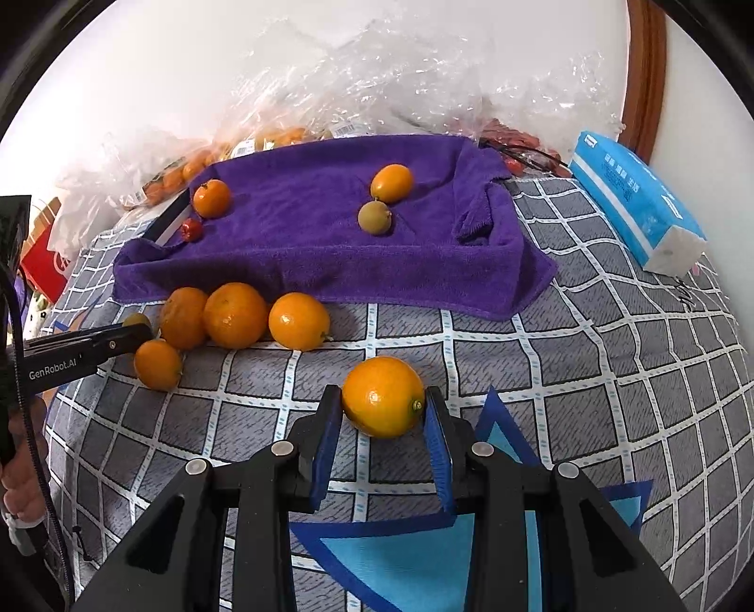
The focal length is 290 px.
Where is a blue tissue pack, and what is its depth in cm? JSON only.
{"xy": [606, 162], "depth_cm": 18.0}
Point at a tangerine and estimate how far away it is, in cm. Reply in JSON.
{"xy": [299, 321], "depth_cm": 14.1}
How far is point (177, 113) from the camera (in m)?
0.336
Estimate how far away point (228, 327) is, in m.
0.145
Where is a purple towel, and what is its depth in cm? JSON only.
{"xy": [456, 249], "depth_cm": 14.2}
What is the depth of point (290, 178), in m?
0.291
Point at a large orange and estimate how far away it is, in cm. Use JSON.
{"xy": [383, 391], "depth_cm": 10.3}
